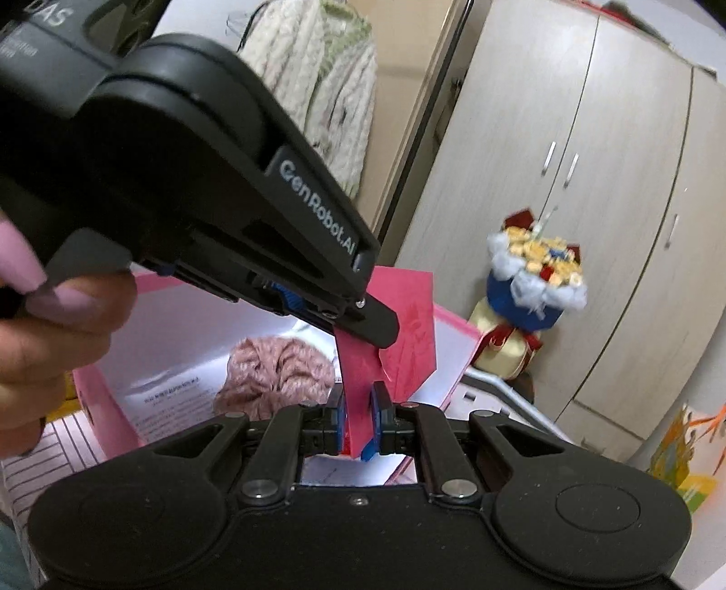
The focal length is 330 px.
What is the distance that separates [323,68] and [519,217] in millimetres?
718

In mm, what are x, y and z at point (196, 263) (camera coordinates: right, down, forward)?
(-68, -22, 130)

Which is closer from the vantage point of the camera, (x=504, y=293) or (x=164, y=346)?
(x=164, y=346)

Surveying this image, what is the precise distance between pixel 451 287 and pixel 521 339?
0.314 m

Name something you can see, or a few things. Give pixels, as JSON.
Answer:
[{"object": "pink card", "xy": [410, 336]}]

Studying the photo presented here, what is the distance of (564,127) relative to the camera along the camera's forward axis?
2.343ft

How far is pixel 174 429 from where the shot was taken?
22.9 centimetres

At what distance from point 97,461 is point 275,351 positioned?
17.8 cm

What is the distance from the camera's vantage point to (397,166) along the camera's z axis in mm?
1107

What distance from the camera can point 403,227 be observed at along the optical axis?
1103mm

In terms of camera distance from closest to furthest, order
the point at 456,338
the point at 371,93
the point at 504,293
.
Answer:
the point at 456,338, the point at 504,293, the point at 371,93

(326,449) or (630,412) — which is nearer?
(326,449)

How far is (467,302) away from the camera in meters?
0.983

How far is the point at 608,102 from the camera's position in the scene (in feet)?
2.026

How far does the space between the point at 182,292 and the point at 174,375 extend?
0.083 meters

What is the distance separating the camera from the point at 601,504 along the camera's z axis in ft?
0.140

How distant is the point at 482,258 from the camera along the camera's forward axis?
0.931 meters

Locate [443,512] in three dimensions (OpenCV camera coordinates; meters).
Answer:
(0.015, 0.035, 0.051)
